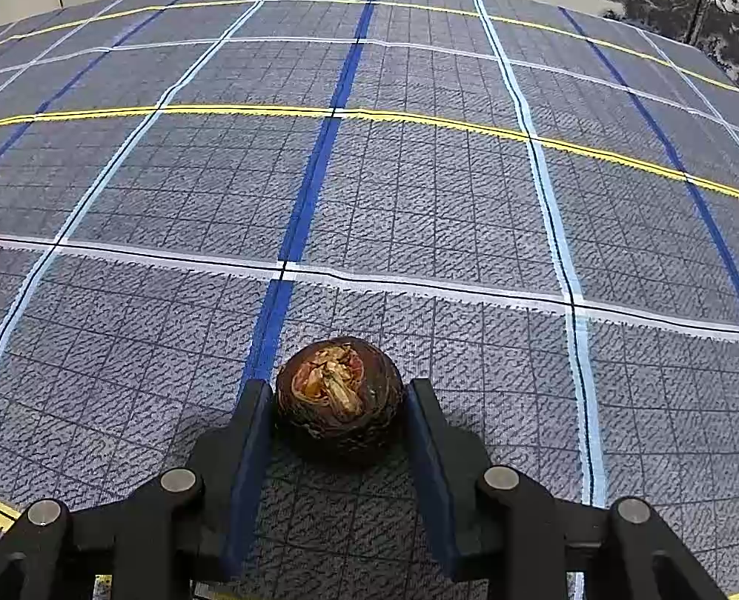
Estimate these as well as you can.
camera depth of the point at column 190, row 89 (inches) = 9.4
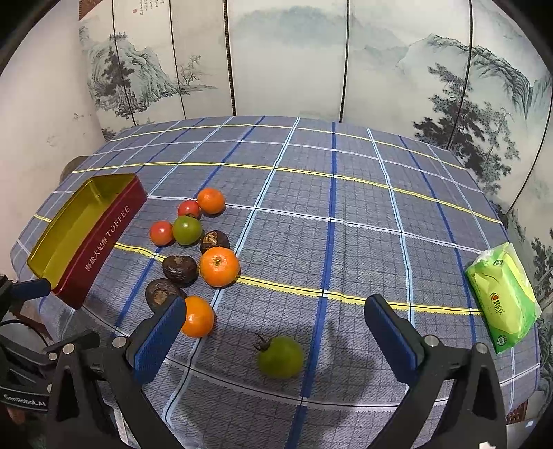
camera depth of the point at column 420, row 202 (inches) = 12.0
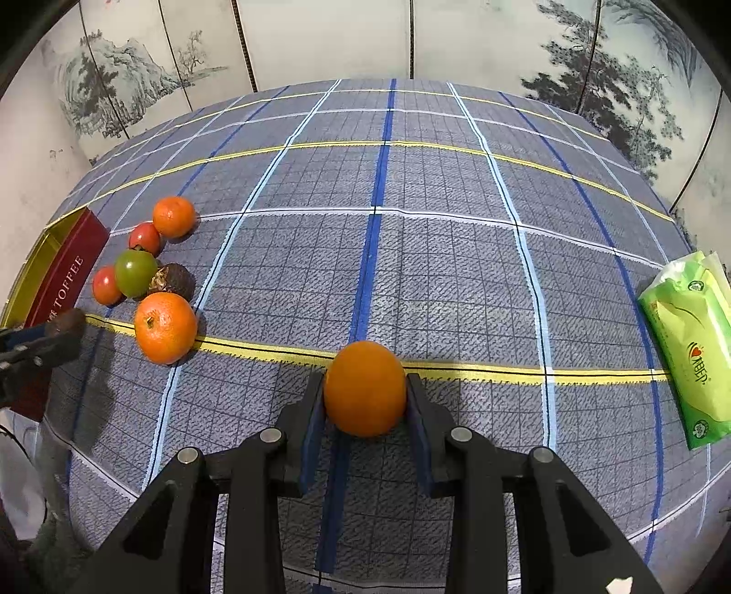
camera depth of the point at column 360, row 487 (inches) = 4.1
